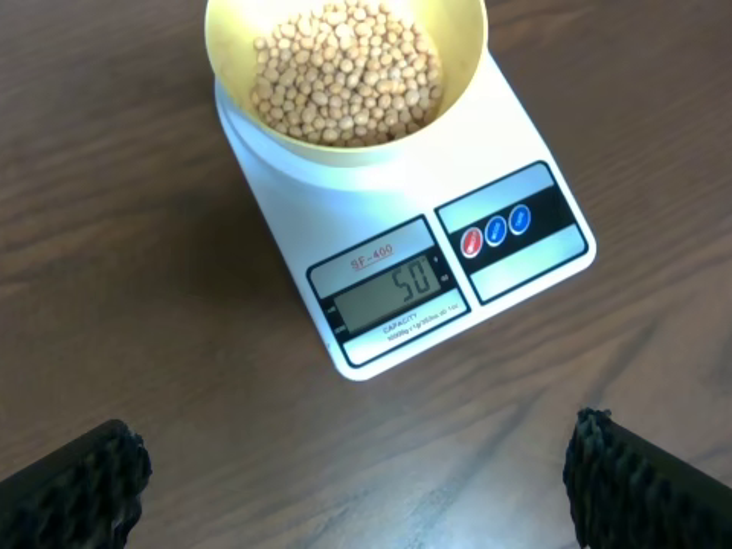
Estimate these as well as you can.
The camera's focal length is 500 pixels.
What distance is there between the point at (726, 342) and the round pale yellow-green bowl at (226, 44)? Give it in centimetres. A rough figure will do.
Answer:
It comes to 30 centimetres.
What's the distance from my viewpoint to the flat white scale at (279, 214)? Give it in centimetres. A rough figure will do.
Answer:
Looks like 25 centimetres.
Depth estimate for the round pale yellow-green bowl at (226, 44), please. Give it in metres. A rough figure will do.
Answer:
Roughly 0.21 metres.
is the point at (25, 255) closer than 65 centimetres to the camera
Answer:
yes
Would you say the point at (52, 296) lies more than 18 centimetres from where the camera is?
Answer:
yes
